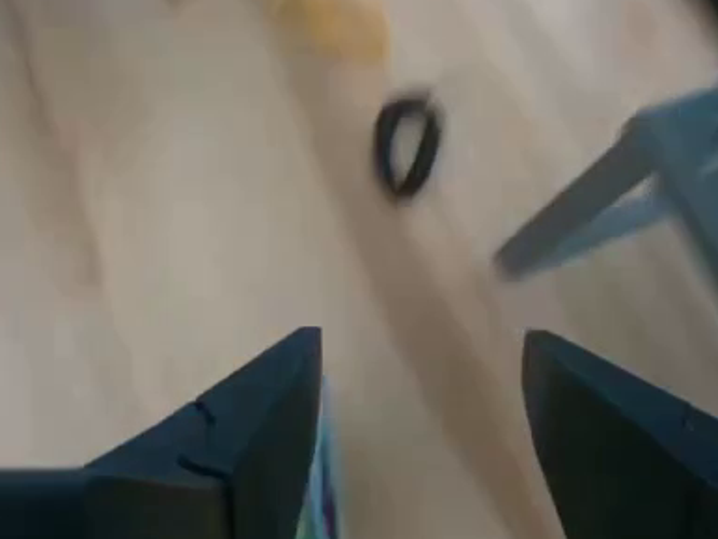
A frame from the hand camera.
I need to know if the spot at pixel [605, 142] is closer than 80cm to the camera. yes
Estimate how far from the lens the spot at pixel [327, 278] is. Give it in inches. About 11in.
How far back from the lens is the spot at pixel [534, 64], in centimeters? It's 34cm away.
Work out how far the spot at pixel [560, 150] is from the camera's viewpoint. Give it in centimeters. It's 32cm away.
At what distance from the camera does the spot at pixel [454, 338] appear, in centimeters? I'd estimate 28cm.
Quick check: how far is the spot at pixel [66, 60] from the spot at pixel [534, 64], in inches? Roughly 10in in a straight line.
